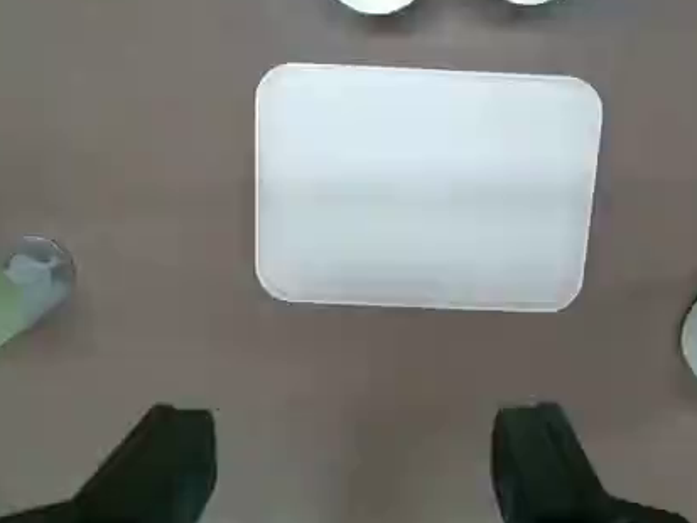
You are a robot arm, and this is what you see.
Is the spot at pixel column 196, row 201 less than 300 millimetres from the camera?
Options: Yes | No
No
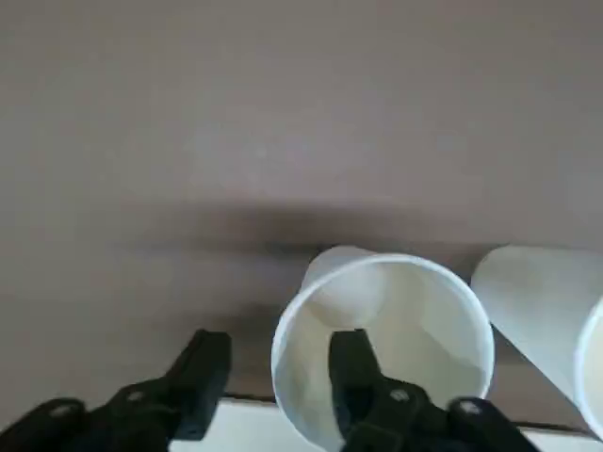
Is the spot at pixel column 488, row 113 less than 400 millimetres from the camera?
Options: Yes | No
Yes
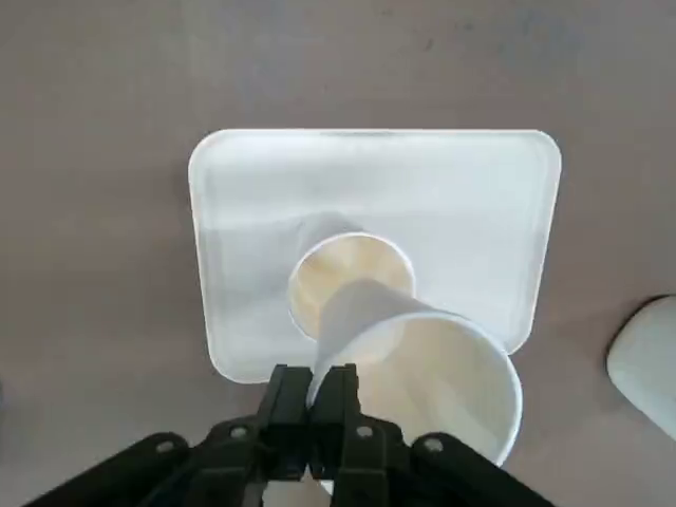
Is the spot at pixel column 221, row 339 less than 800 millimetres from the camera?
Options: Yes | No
Yes
